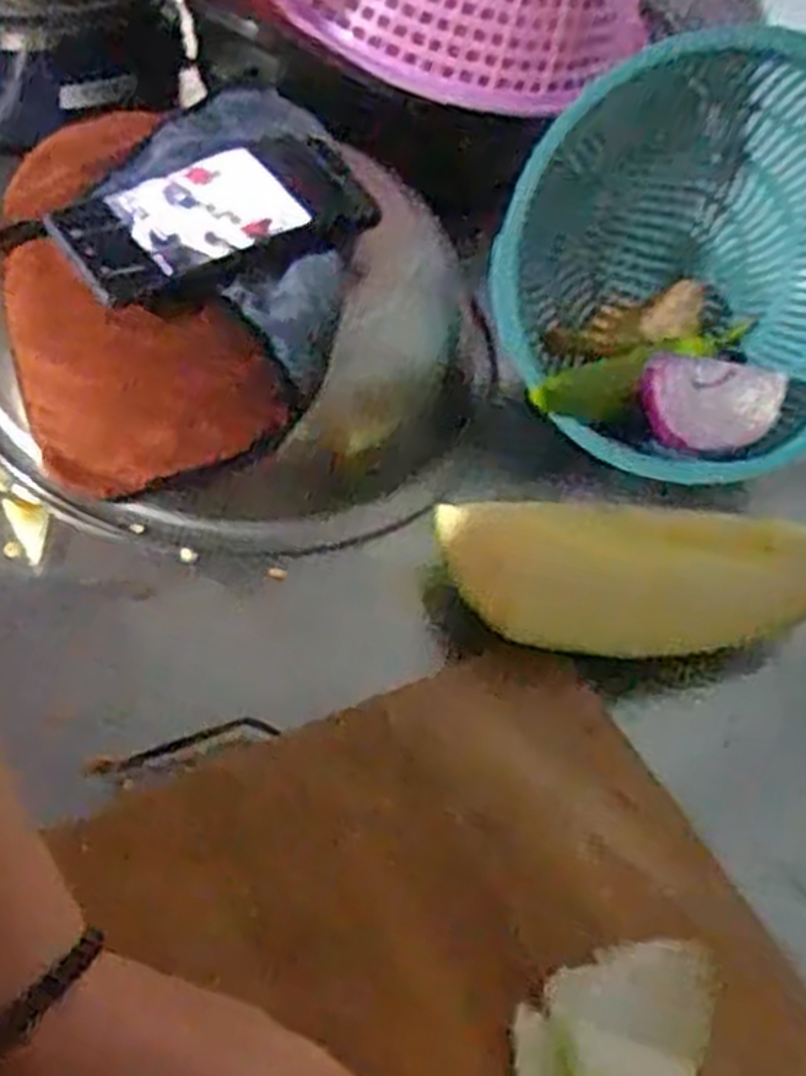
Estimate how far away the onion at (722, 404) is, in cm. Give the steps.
Opposite edges: (637, 394), (787, 394)
Physical span: about 9.5 cm
Span in pixels = 787 - 637 = 150 px
Focal length: about 1080 px
Depth = focal length * physical span / span in pixels = 1080 * 9.5 / 150 = 68.4 cm
